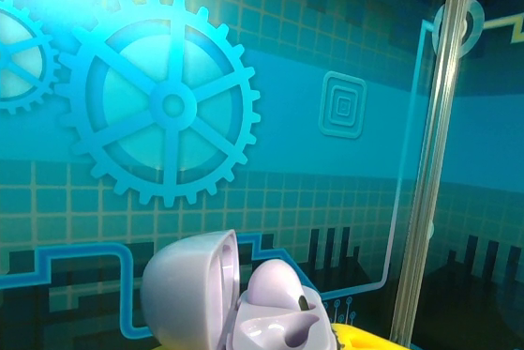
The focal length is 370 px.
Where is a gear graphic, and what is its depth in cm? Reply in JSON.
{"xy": [96, 142], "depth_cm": 47.0}
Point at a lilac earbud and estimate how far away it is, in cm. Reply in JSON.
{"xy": [275, 284], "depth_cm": 8.2}
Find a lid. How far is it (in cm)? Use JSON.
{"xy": [189, 289], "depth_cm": 6.0}
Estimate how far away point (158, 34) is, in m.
0.488
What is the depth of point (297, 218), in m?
0.686
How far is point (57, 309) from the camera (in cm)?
48.0
